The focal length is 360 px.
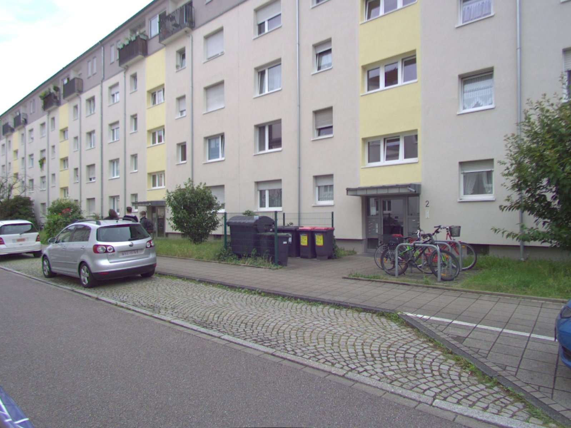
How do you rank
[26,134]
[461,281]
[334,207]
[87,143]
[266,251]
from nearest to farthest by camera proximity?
[461,281] → [266,251] → [334,207] → [87,143] → [26,134]

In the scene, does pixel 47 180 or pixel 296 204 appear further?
pixel 47 180

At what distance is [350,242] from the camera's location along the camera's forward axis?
14235 millimetres

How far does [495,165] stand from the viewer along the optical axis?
11057 mm

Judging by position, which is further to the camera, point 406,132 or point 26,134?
point 26,134

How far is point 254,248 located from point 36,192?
1487 inches

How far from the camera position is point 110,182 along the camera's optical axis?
88.6ft

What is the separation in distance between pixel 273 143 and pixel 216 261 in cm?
894

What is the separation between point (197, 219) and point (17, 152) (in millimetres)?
41370

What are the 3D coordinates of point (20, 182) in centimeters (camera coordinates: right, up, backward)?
(-3175, 367, -4171)

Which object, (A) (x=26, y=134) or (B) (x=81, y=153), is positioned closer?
(B) (x=81, y=153)

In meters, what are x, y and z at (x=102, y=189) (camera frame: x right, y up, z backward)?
(-14.49, 1.90, -27.75)

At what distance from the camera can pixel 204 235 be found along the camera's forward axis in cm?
1572

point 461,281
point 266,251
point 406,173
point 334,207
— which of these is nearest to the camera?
point 461,281

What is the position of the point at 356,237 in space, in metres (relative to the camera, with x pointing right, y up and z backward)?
(2.73, -0.86, -13.85)

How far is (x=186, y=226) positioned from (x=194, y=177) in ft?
18.9

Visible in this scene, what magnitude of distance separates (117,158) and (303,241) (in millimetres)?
19983

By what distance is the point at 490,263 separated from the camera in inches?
374

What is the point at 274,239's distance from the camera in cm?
1032

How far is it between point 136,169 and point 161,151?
13.5 feet

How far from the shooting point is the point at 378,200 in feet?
44.5

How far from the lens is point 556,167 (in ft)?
21.6

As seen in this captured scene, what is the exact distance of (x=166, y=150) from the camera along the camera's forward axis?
2213cm
